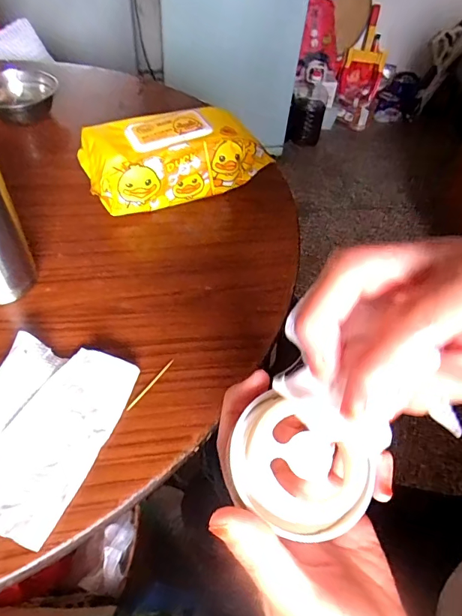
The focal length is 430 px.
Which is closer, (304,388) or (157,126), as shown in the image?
(304,388)

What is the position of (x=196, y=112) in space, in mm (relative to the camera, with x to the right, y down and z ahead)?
(-42, -235, 519)

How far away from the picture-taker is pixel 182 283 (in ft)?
1.450

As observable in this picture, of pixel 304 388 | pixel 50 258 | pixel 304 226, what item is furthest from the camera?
pixel 304 226

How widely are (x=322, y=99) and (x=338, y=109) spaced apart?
0.401 feet

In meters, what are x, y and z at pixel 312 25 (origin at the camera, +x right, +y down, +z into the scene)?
(0.383, -1.329, 2.055)

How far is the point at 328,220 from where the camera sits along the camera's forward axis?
1.721 m

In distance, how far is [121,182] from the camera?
0.470 meters

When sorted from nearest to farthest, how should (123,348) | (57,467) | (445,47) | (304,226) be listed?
(57,467) → (123,348) → (304,226) → (445,47)

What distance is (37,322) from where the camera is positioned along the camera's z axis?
394 millimetres

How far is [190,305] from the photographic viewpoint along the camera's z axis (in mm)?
422

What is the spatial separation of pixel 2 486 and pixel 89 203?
0.337 m

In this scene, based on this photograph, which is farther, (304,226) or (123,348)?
(304,226)

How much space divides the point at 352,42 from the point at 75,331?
7.822ft

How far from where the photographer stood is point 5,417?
31.9cm

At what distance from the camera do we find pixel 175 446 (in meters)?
0.324

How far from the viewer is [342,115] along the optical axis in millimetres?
2192

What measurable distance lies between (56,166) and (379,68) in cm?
215.6

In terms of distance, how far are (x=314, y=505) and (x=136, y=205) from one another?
401 mm

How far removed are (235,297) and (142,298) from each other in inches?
3.68

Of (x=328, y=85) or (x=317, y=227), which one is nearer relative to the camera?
(x=317, y=227)

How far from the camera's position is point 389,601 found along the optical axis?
0.210m

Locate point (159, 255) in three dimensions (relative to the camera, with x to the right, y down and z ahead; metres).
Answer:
(-0.079, -0.058, 0.468)
